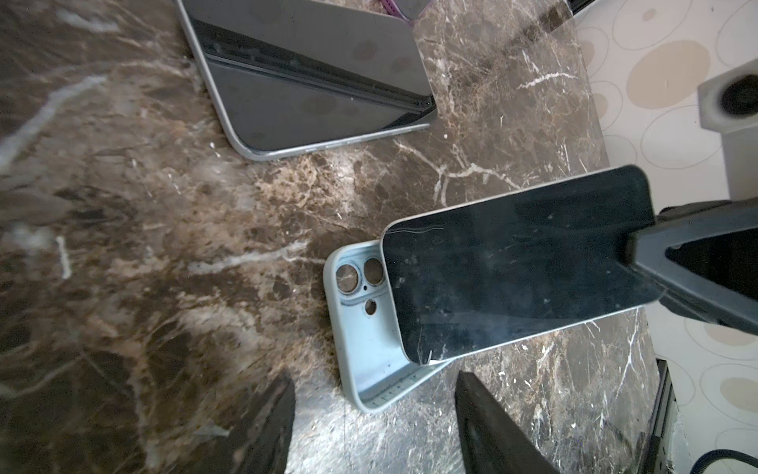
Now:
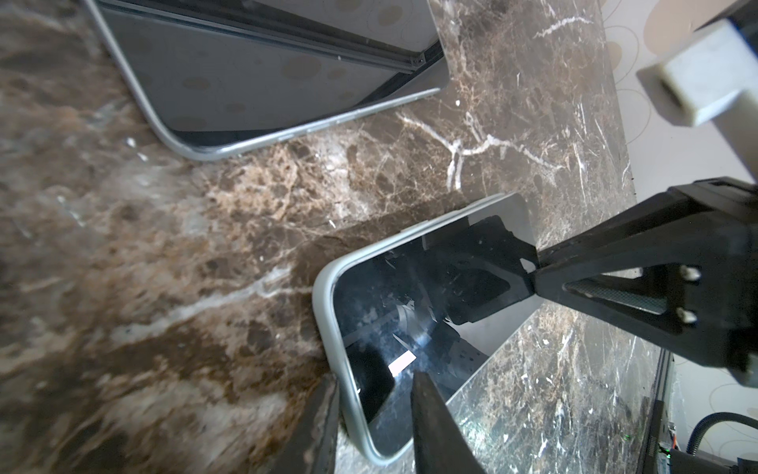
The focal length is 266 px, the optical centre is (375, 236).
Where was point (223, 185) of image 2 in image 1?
[266, 179]
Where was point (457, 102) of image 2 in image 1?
[445, 135]
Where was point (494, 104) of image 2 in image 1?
[478, 139]
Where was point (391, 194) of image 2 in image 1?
[387, 200]
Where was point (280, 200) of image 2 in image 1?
[303, 194]
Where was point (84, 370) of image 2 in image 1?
[171, 286]
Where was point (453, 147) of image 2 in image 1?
[440, 170]
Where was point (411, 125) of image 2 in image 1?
[405, 150]
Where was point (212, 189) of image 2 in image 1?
[259, 180]
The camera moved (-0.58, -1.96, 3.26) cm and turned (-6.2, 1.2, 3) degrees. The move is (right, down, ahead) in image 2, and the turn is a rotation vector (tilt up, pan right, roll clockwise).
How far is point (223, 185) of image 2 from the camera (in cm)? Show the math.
Match in image 1: (266, 179)
Lens distortion: small
With the camera's turn undone = (266, 179) rotated by (6.2, -1.2, -3) degrees = (252, 154)
Disparity in y = 154 - 185 = -31 px
Pixels from centre = 154 - 236 = -82 px
Depth = (focal length * move down - pixels from centre * move ahead) / disparity = (266 * (-1.96) - (-82) * 3.26) / (-31) = (-521.36 - (-267.32)) / (-31) = -254.04 / (-31) = 8.2 cm
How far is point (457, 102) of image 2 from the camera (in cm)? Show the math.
Match in image 1: (445, 135)
Lens distortion: small, but non-square pixels can throw off triangulation
Depth ≈ 16.8 cm
